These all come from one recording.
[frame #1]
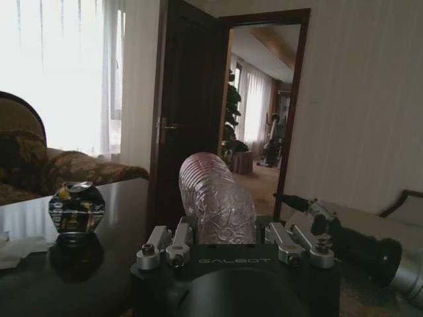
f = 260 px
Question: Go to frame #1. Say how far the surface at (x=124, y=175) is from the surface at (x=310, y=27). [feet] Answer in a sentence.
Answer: The distance separating the surface at (x=124, y=175) and the surface at (x=310, y=27) is roughly 6.3 feet.

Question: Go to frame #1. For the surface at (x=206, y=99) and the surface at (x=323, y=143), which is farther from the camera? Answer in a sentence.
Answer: Seen from the camera, of the surface at (x=206, y=99) and the surface at (x=323, y=143) the further one is the surface at (x=206, y=99).

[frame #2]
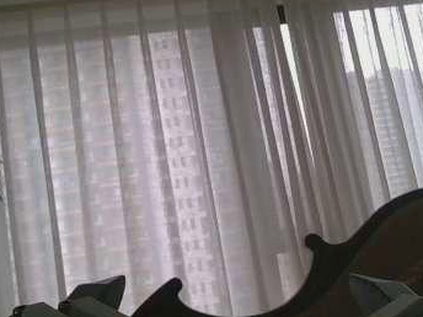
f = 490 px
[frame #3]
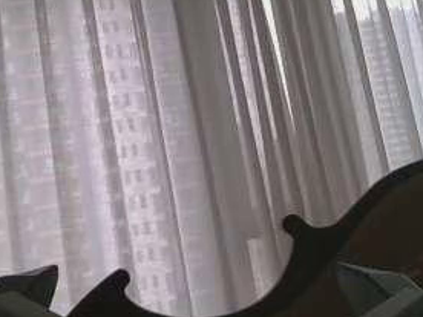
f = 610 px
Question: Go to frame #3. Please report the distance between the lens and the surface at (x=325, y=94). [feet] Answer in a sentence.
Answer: The range from the camera to the surface at (x=325, y=94) is 8.5 feet.

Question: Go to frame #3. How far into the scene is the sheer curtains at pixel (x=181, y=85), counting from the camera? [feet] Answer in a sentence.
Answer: The distance from the camera to the sheer curtains at pixel (x=181, y=85) comes out to 8.1 feet.

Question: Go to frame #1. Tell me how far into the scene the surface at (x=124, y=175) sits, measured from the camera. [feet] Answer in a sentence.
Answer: The distance from the camera to the surface at (x=124, y=175) is 4.4 feet.

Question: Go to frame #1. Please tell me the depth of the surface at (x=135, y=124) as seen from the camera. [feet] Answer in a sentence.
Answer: The surface at (x=135, y=124) lies at roughly 7.9 feet from the camera.

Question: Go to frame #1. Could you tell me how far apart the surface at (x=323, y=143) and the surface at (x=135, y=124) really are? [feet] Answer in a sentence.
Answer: A straight line from the surface at (x=323, y=143) to the surface at (x=135, y=124) would be 5.5 feet long.

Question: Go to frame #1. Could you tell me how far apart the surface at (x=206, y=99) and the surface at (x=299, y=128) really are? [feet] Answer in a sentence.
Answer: The vector from the surface at (x=206, y=99) to the surface at (x=299, y=128) has a length of 3.1 feet.

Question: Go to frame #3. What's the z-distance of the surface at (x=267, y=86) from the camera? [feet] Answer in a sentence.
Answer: Relative to the camera, the surface at (x=267, y=86) sits at a depth of 8.3 feet.

